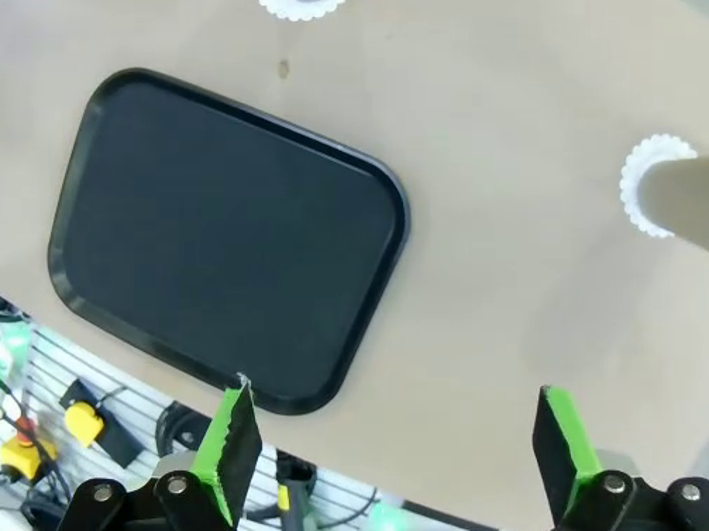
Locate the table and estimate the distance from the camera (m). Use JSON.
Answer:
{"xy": [523, 158], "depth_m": 0.432}

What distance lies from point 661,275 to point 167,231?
490 mm

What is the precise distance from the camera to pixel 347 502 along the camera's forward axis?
678 millimetres

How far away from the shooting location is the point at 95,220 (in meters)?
0.481

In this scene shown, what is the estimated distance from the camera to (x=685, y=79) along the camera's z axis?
399 millimetres

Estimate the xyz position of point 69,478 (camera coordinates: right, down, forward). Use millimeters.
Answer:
(-502, 370, 742)

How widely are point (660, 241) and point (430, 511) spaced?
485mm

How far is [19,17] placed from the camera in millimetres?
445

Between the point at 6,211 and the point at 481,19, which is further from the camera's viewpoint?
the point at 6,211

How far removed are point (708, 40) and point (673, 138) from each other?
0.117 metres

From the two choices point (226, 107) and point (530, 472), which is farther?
point (530, 472)

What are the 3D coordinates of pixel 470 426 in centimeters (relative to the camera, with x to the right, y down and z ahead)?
(11.6, 16.3, 48.9)

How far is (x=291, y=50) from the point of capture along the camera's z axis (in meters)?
0.431

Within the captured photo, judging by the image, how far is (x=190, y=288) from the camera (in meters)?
0.485

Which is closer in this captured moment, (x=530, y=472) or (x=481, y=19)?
(x=481, y=19)

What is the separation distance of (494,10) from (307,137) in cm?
20.4

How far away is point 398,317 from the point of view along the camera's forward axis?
1.549 ft

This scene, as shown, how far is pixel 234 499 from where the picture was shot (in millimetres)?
114
